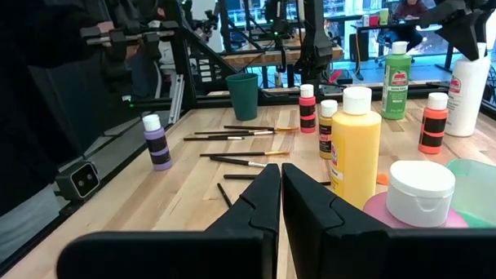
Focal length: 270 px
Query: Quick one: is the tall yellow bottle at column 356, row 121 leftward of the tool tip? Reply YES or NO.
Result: NO
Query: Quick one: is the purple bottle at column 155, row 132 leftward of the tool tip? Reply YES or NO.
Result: YES
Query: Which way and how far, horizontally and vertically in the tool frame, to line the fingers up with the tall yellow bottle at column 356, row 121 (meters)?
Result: Move the gripper 0.083 m right and 0.025 m down.
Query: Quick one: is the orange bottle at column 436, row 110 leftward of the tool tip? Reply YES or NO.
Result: NO
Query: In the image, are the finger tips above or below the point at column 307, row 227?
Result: In the image, the finger tips are above the point at column 307, row 227.
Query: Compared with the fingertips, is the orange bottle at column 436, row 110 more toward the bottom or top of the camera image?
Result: The orange bottle at column 436, row 110 is nearer the top of the camera image than the fingertips.
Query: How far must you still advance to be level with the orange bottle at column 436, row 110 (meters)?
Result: About 0.313 m.
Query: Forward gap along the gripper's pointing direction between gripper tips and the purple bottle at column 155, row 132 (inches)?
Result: The purple bottle at column 155, row 132: 13.1 in.
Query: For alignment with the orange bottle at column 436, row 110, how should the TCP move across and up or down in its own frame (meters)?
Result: Aligning the claw with the orange bottle at column 436, row 110 in the gripper frame takes 0.270 m right and 0.059 m down.
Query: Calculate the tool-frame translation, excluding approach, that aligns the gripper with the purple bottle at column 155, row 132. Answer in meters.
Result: In the gripper's own frame, pointing the fingers straight at the purple bottle at column 155, row 132 calls for a shift of 0.192 m left and 0.104 m down.
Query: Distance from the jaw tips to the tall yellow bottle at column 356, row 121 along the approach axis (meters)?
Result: 0.151 m or so.
